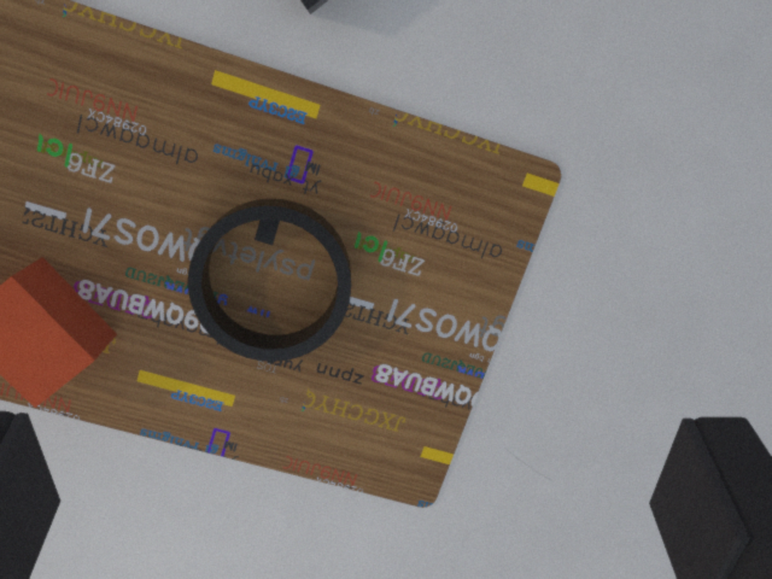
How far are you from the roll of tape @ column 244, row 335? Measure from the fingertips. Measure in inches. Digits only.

12.4

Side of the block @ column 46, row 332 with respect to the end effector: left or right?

left

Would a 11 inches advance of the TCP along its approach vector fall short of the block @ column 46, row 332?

No

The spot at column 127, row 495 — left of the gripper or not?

Yes

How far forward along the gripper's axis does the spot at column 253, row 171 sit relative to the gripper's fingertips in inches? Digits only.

11.5

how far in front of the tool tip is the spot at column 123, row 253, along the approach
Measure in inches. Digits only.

10.7

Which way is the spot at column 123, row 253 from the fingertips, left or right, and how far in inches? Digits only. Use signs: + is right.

-5.6

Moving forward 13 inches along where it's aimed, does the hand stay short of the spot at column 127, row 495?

No

